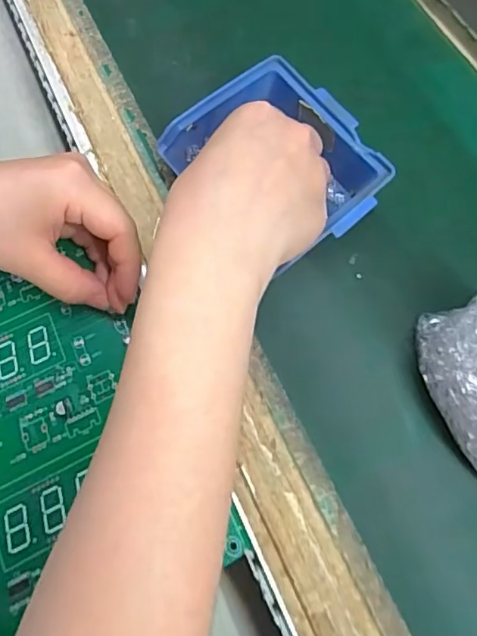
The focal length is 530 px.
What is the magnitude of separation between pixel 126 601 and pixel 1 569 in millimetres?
126

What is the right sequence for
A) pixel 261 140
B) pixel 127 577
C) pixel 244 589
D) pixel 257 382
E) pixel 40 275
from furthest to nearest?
pixel 244 589 > pixel 257 382 > pixel 40 275 > pixel 261 140 > pixel 127 577

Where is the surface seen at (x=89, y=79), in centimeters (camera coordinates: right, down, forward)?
(-9.9, -15.9, 32.1)

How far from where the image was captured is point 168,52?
13.22 inches

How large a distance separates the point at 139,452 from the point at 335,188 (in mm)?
202

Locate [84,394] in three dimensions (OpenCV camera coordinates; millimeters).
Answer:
(-86, 36, 312)

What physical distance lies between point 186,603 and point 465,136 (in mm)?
303

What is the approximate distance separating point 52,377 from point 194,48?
0.761 ft

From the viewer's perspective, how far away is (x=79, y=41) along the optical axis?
1.059 ft

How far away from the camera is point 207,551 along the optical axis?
0.710 feet

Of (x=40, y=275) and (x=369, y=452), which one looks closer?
(x=40, y=275)

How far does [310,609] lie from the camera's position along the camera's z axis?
12.24 inches

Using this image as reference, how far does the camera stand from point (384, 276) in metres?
0.336

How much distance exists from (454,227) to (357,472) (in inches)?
5.82

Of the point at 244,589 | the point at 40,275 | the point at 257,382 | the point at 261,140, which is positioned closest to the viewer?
the point at 261,140

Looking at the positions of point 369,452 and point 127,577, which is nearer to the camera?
point 127,577

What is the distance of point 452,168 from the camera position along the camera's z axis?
347 mm

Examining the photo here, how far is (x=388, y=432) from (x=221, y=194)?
0.166 meters

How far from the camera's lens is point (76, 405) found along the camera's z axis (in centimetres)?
31.0

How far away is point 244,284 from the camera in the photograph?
224 mm

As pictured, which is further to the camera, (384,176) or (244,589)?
(244,589)

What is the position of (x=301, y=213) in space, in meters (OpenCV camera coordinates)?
(0.028, -0.050, 0.247)

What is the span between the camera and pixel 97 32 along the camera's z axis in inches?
12.68
